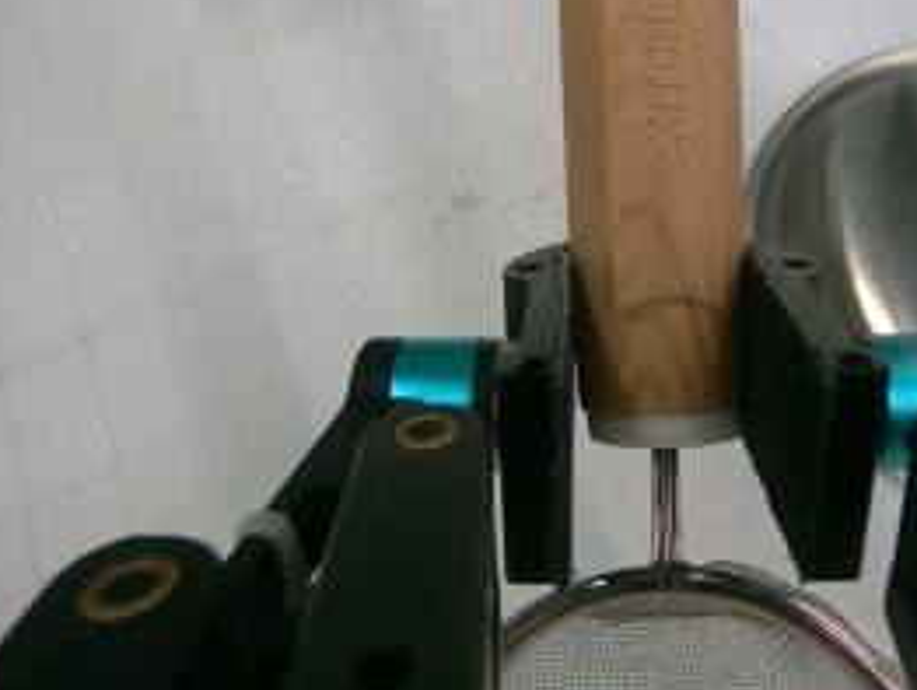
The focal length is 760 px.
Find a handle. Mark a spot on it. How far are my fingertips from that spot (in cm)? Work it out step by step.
Where the fingertips would meet: at (636, 324), depth ≈ 11.2 cm
Handle: at (652, 96), depth ≈ 8.8 cm
Forward = object depth − fingertip depth = 8.8 − 11.2 = -2.4 cm
Right of the fingertips ≈ 0.0 cm
Down from the fingertips ≈ -2.8 cm
Straight-line distance = √(forward² + right² + down²) = √((-2.4)² + 0.0² + (-2.8)²) = 3.7 cm
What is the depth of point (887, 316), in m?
0.196
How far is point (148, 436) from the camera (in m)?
0.197
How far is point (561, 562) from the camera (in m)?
0.077
